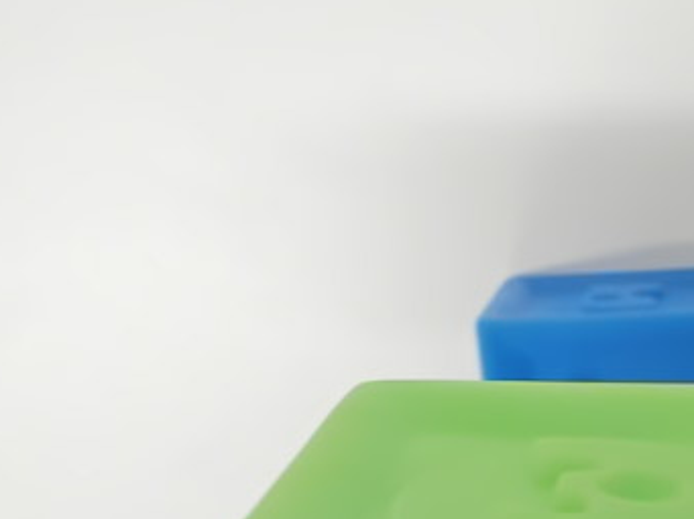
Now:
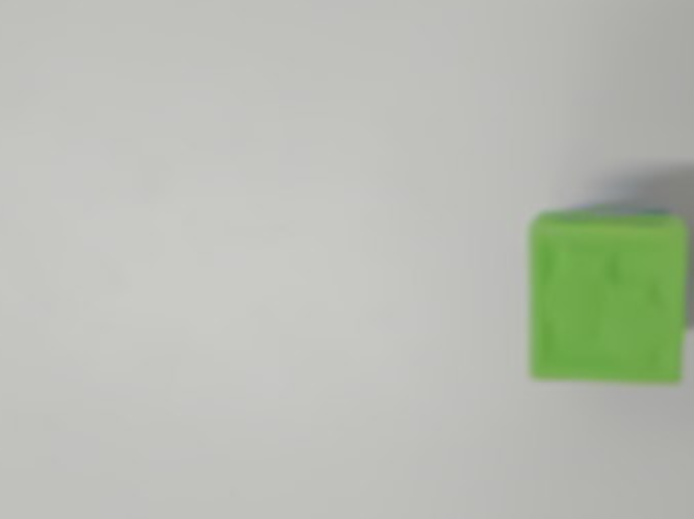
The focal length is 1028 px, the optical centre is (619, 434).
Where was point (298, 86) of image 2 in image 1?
[27, 45]
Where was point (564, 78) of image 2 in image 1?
[544, 20]
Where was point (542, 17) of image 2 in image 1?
out of view
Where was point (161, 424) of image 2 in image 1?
out of view
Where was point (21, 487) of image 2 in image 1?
out of view
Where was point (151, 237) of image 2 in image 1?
out of view
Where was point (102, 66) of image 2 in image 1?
out of view
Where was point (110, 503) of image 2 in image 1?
out of view
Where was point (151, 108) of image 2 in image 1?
out of view
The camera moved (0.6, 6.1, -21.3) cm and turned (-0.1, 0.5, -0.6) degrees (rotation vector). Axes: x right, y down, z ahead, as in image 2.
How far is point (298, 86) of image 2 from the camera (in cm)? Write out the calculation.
Match in image 1: (27, 45)
Lens distortion: small
Without the rotation = (27, 45) rotated by (0.1, -0.5, 0.6) degrees = (19, 35)
Parallax in x = 19 - 298 = -279 px
Pixels from centre = 19 - 619 = -600 px
Depth = (focal length × move right - pixels from centre × move ahead) / parallax = (1028 × 0.6 - (-600) × (-21.3)) / (-279) = (616.8 - 12780) / (-279) = -12163.2 / (-279) = 43.6 cm
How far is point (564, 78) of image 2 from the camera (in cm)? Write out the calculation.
Match in image 1: (544, 20)
Lens distortion: small
Without the rotation = (544, 20) rotated by (0.1, -0.5, 0.6) degrees = (539, 17)
Parallax in y = 17 - 78 = -61 px
Pixels from centre = 17 - 434 = -417 px
Depth = (focal length × move down - pixels from centre × move ahead) / parallax = (1028 × 6.1 - (-417) × (-21.3)) / (-61) = (6270.8 - 8882.1) / (-61) = -2611.3 / (-61) = 42.8 cm
